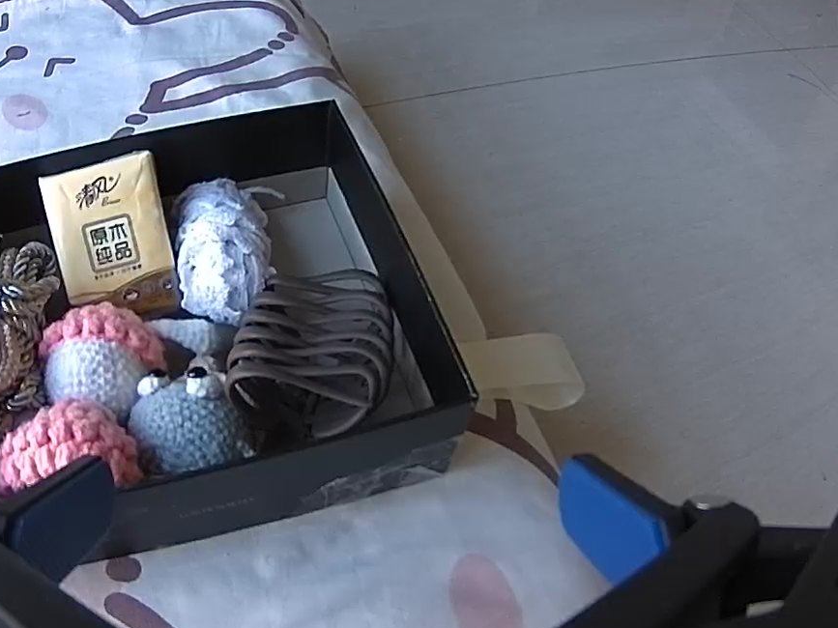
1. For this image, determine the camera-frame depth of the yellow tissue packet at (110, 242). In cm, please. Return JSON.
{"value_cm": 31.3}
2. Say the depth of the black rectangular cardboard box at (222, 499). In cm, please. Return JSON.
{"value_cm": 25.0}
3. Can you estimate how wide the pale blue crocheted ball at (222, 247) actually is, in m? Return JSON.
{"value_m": 0.044}
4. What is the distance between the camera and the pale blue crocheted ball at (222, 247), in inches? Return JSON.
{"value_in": 12.3}
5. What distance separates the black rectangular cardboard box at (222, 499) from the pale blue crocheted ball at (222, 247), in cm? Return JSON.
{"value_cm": 11.3}
